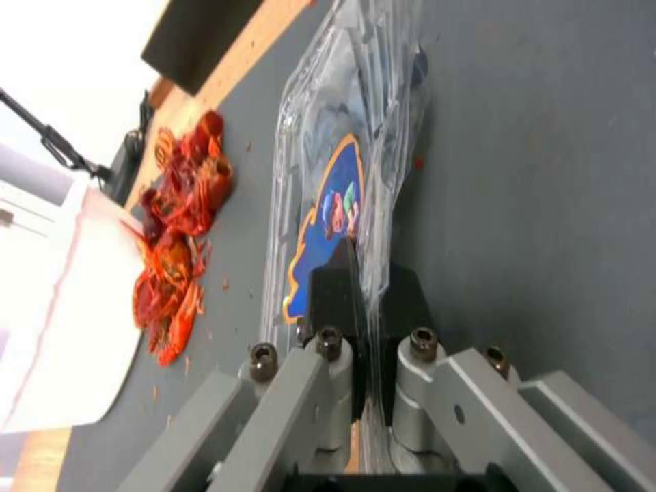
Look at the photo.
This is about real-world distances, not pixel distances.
How far do you reckon pixel (x=459, y=68) is from pixel (x=540, y=322)? -> 4.1 in
What's the depth of pixel (x=140, y=181) in this frame? -> 23.5 in
Need to know if pixel (x=82, y=339) is further from the camera than pixel (x=459, y=68). True or false? -> true
Ranking pixel (x=540, y=322) and pixel (x=443, y=108) by distance from the camera, which comes out farther? -> pixel (x=443, y=108)
I need the actual distance from pixel (x=106, y=410) to pixel (x=82, y=339), not the on-screen one. -> 3.6 in
How far is pixel (x=52, y=112) from me, looking through this camera? -> 31.1 in
Give the depth of pixel (x=106, y=410) relative to the camera. -> 14.8 in
Quick check: how far is pixel (x=140, y=181) from pixel (x=52, y=112)? -> 16.1 in
